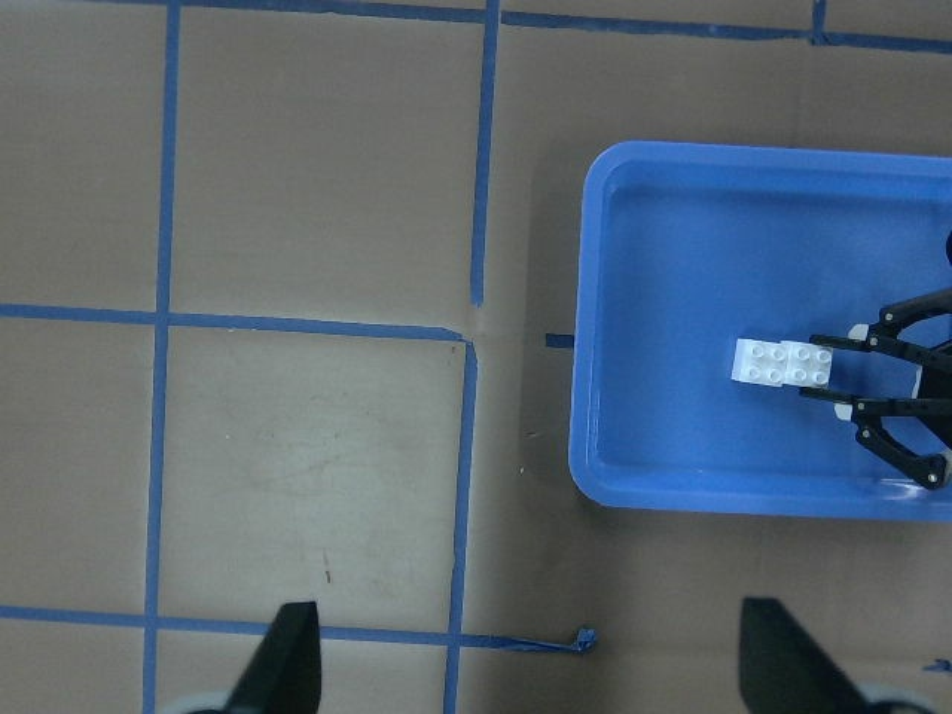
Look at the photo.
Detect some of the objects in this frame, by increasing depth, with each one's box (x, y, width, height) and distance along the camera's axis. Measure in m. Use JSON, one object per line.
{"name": "white toy brick", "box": [732, 339, 55, 48], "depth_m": 0.511}
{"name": "blue plastic tray", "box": [570, 143, 382, 378], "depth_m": 0.526}

